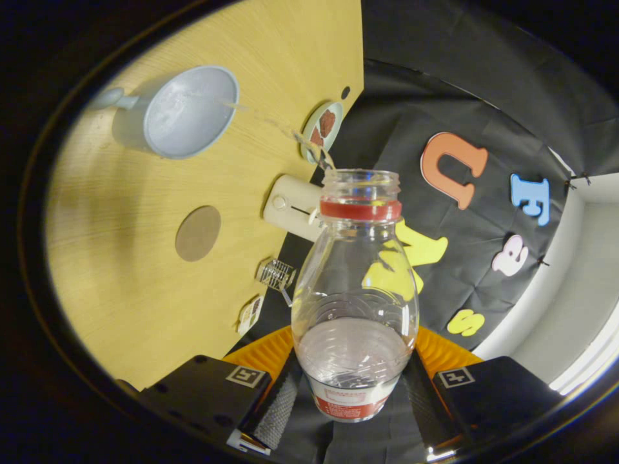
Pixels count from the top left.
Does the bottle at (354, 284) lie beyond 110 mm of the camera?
no

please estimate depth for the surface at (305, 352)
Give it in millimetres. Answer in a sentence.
The range from the camera to the surface at (305, 352) is 84 mm.

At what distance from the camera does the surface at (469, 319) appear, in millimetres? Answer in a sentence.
Along the camera's viewing axis, the surface at (469, 319) is 844 mm out.

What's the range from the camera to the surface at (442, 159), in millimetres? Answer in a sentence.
The z-distance from the camera to the surface at (442, 159) is 710 mm.

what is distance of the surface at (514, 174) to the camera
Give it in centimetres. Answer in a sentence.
The surface at (514, 174) has a depth from the camera of 64.2 cm.

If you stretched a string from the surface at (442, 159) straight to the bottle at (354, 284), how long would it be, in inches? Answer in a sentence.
The distance separating the surface at (442, 159) and the bottle at (354, 284) is roughly 35.7 in.

